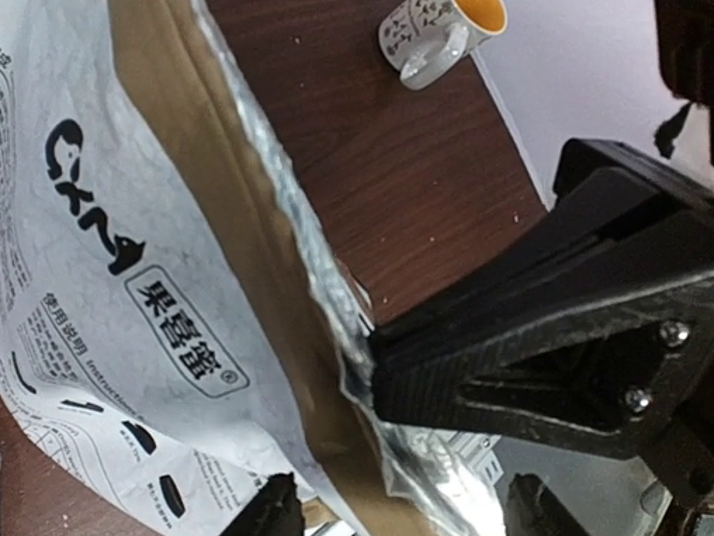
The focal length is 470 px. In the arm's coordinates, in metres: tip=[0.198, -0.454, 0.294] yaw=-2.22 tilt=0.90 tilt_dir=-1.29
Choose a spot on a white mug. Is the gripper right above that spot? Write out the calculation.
White mug: pixel (442, 20)
Where the gripper would land: (403, 498)
Offset right in the picture ≈ 0.174 m
Offset up in the picture ≈ 0.350 m
Picture right, in the arm's axes = (cos(yaw), sin(yaw)) = (cos(-2.22), sin(-2.22)) = (-0.605, -0.797)
Picture up, in the arm's axes = (-sin(yaw), cos(yaw)) = (0.797, -0.605)
Move = offset right × picture right + offset up × picture up = 0.174 × (-0.605, -0.797) + 0.350 × (0.797, -0.605) = (0.174, -0.350) m
New position = tip + move = (0.198, -0.454) + (0.174, -0.350) = (0.372, -0.804) m
Distance to move = √(0.174² + (-0.350)²) = 0.391 m
Lined up (within 0.02 m)? 0.391 ≥ 0.02, so no
